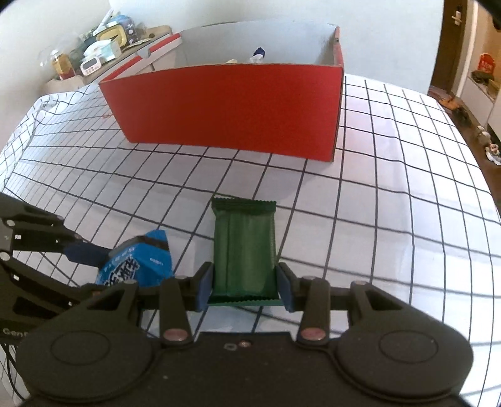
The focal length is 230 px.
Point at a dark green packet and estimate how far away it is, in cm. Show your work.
Position in the image: (244, 234)
Edges: (214, 249), (275, 249)
Span in pixels = 275 − 214 = 61 px
Actual span ≈ 4.1 cm
Depth = focal length × actual span / span in pixels = 230 × 4.1 / 61 = 15.5 cm
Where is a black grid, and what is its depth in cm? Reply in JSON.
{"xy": [79, 170], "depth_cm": 29.5}
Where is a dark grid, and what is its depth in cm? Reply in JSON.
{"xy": [77, 127], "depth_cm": 39.4}
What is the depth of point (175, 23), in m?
0.838
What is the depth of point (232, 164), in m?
0.246
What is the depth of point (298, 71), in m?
0.151
